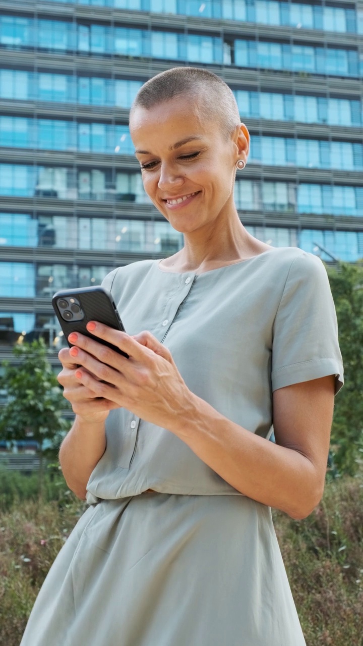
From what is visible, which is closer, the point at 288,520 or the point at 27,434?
the point at 288,520

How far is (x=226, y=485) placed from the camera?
0.62 meters

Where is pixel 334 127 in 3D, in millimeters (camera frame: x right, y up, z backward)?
(3609, 4608, -17062)

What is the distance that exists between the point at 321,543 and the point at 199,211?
2.24 m

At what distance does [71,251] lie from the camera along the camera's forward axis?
48.0 ft

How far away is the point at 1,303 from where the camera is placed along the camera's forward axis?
45.6 ft

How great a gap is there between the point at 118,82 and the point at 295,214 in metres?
4.87

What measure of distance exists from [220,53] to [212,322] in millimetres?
17233

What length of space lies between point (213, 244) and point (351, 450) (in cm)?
803

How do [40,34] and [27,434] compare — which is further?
[40,34]

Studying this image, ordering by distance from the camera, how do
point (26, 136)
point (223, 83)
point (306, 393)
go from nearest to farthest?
point (306, 393)
point (223, 83)
point (26, 136)

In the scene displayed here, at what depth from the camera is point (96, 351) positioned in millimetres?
572

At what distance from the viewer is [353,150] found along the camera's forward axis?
56.0 feet

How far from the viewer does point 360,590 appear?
2.17 m

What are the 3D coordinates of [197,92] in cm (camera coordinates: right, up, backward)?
(2, 23, -73)

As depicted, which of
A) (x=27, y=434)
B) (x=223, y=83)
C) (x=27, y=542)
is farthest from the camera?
(x=27, y=434)

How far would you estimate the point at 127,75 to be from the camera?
16047mm

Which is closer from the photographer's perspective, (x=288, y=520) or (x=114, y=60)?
(x=288, y=520)

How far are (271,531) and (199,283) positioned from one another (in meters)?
0.26

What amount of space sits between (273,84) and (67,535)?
51.0 ft

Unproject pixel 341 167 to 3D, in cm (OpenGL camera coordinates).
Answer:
(376, 366, -1700)

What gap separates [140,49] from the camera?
1623 centimetres

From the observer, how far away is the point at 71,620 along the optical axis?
26.2 inches
